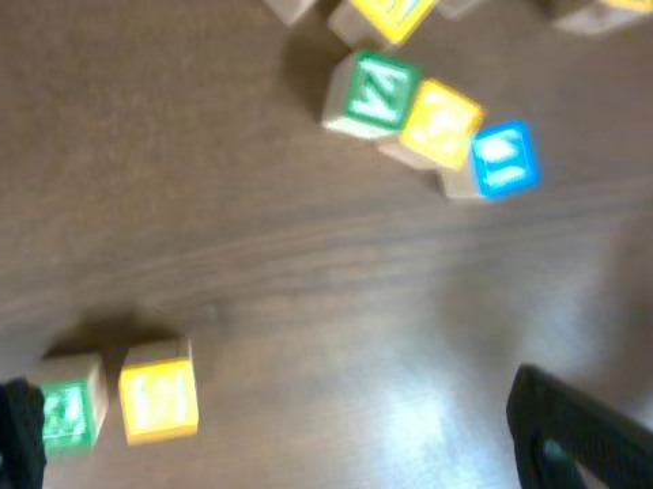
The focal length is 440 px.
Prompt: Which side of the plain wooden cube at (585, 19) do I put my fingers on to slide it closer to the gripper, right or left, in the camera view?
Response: right

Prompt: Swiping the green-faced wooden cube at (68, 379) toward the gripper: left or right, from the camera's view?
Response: right

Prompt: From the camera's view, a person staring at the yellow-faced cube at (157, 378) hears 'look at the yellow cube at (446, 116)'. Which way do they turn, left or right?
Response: right

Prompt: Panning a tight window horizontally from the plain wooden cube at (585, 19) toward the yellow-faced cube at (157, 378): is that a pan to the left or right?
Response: left

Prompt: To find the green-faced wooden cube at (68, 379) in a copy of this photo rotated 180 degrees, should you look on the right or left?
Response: right

